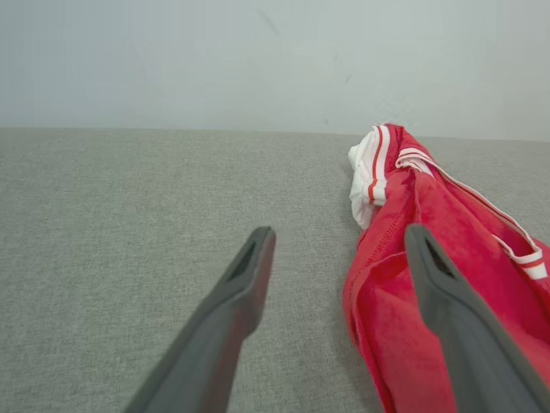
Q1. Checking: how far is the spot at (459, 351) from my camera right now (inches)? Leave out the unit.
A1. 2.5

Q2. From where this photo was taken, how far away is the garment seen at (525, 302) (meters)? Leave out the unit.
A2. 0.176

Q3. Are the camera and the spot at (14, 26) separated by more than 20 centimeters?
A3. Yes

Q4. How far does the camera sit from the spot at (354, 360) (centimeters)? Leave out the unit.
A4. 18.0

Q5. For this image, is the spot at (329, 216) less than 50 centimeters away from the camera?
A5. Yes

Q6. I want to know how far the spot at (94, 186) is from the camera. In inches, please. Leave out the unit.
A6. 11.3

